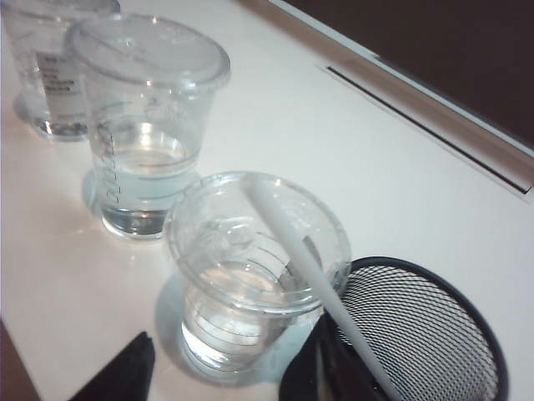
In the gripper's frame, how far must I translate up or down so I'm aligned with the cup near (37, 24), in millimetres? 45 up
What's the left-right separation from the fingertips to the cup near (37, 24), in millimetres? 168 to the left
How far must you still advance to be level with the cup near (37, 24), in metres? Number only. 0.239
